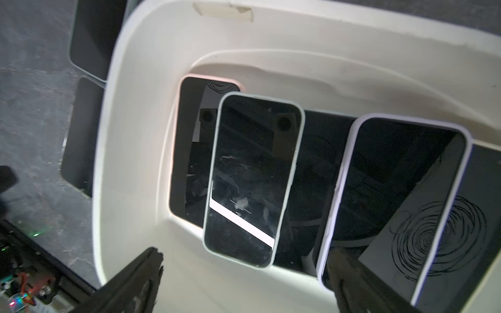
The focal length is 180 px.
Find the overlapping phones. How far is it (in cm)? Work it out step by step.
Position in the image: (252, 176)
Opposite edges: (236, 261), (264, 97)
Apparent size = √((264 − 236)² + (261 − 97)²) = 166 px
Actual size ≈ 14.6 cm
Depth = focal length × actual size ÷ apparent size = 180 × 14.6 ÷ 166 = 15.8 cm
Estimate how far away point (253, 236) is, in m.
0.165
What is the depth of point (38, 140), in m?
0.271
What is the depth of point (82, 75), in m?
0.239
